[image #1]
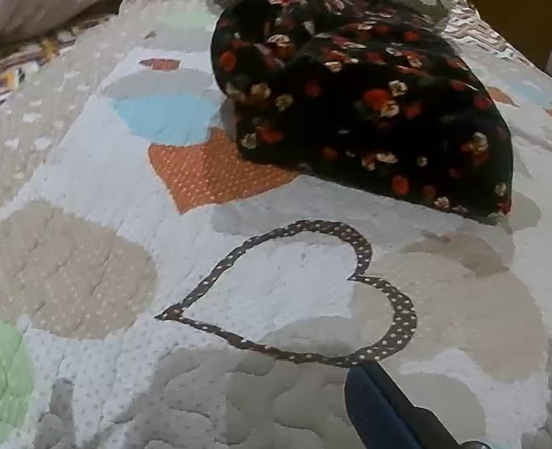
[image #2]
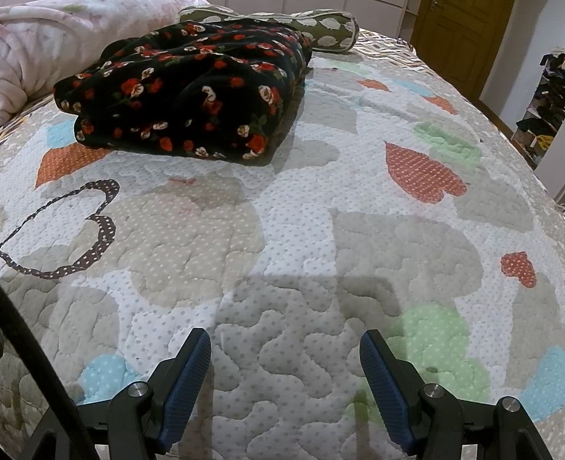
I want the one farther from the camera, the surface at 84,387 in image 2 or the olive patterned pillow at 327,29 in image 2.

the olive patterned pillow at 327,29 in image 2

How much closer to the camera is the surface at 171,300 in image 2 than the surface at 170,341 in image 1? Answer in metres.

0.039 m

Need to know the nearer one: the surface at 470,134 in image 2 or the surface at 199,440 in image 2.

the surface at 199,440 in image 2

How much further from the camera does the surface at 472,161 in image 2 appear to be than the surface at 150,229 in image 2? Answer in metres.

around 0.120 m

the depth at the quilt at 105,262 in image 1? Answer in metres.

around 0.208 m

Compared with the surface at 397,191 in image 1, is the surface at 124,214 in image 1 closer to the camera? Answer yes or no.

yes

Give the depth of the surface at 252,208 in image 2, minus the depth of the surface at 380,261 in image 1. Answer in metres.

-0.055 m

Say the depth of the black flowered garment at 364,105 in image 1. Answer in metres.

around 0.262 m

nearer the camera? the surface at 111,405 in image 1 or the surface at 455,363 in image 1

the surface at 111,405 in image 1

